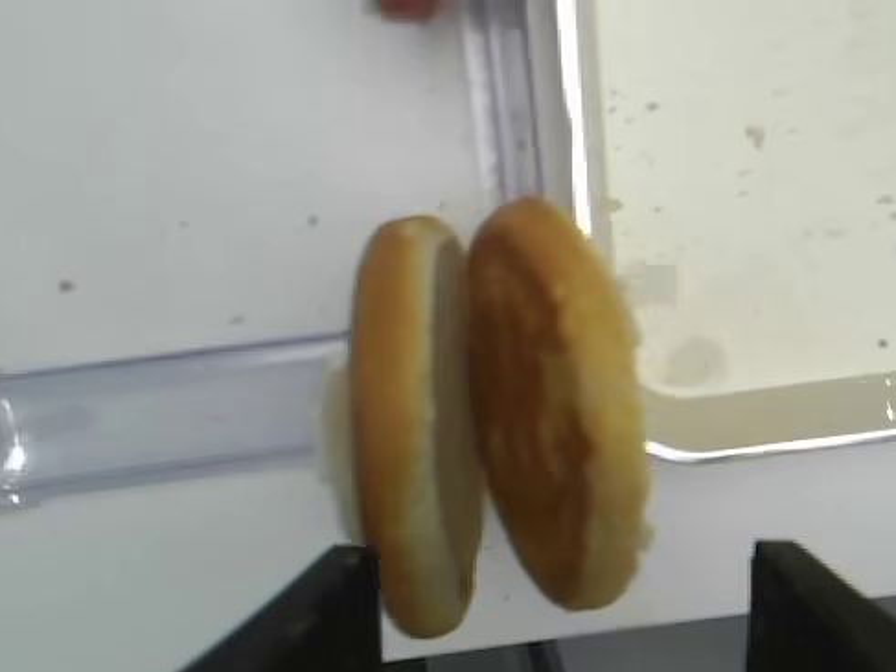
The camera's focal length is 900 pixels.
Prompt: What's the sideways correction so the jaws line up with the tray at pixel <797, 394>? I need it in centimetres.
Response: right by 6.6

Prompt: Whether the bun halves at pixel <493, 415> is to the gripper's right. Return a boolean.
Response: false

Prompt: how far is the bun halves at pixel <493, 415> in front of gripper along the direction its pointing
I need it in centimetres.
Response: 9.0

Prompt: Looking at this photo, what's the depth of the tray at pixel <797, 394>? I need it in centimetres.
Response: 24.9

